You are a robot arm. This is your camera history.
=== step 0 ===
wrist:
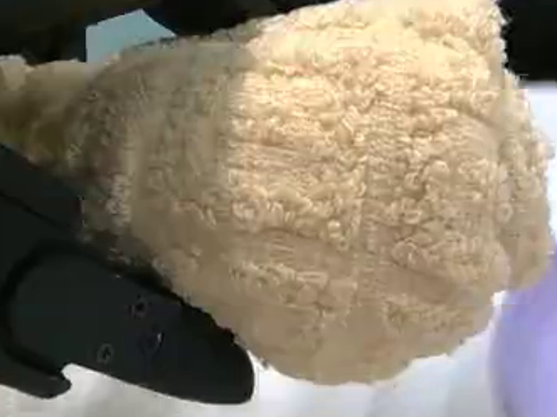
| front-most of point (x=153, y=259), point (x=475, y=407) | point (x=153, y=259) |
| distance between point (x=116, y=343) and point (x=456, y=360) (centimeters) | 14 |
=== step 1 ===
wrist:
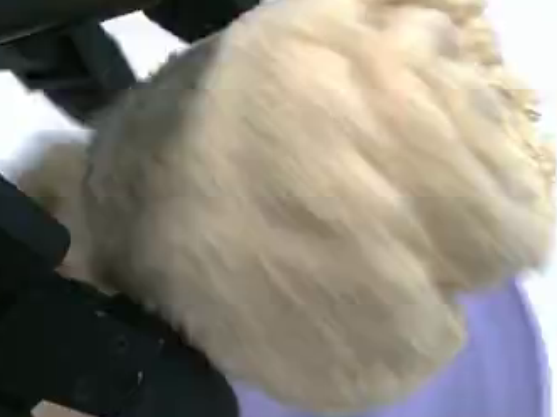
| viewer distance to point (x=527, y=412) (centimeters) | 20 |
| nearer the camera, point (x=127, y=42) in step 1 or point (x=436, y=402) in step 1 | point (x=436, y=402) in step 1 |
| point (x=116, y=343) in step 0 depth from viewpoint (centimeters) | 10 |
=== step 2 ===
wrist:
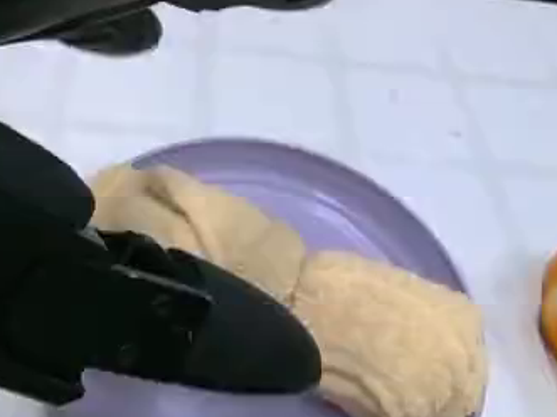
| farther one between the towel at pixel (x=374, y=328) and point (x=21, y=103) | point (x=21, y=103) |
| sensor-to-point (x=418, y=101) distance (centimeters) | 46 |
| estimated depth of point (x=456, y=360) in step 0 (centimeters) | 22 |
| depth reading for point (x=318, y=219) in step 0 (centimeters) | 9 |
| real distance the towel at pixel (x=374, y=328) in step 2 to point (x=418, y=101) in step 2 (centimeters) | 24 |
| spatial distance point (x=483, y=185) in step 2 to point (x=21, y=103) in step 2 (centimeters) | 29 |
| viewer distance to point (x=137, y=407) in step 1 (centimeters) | 11 |
